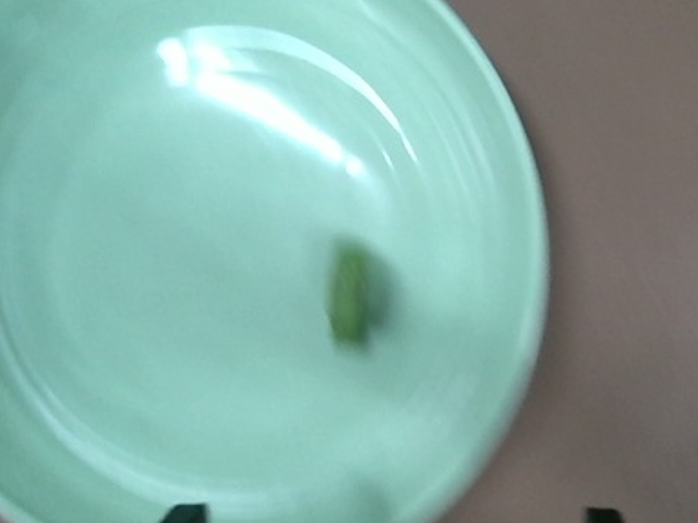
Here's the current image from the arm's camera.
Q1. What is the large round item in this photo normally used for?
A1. It is normally used for serving or holding food.

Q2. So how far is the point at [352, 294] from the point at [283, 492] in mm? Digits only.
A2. 69

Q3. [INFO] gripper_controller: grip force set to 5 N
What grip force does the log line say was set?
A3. The log line says the grip force was set to 5 N.

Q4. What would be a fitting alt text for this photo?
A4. A blurry view from above of a small green object on a shiny, pale green dish.

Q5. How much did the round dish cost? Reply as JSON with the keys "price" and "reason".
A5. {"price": null, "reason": "The photo can't show what the dish cost."}

